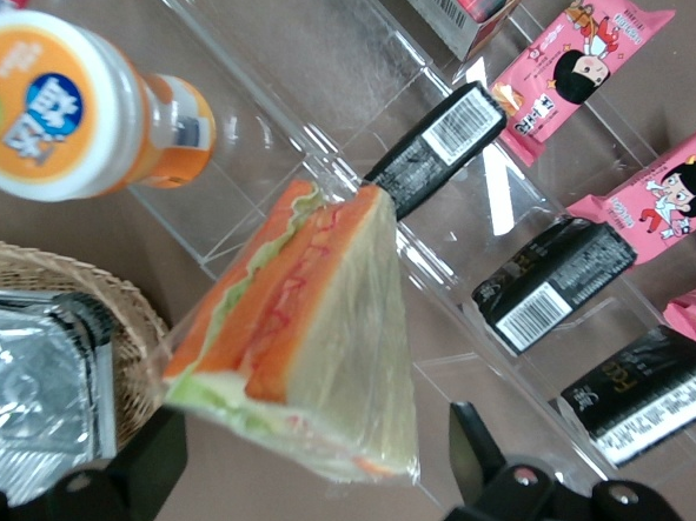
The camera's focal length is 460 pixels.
distant one of the spot at pixel column 184, row 33, the spot at pixel column 4, row 132: The spot at pixel column 184, row 33.
camera depth of the spot at pixel column 265, row 157: 357 mm.
the spot at pixel column 482, row 120 depth (from camera): 205 mm.
sensor-to-spot at pixel column 280, row 360 distance: 114 mm.
the spot at pixel column 87, row 87 to the spot at pixel column 4, row 132 dist: 29 mm.
estimated depth of the spot at pixel column 87, row 87: 130 mm.
viewer distance to the spot at pixel column 58, row 452: 367 mm.
the spot at pixel column 58, row 452 to the spot at pixel column 265, row 157 dist: 291 mm.
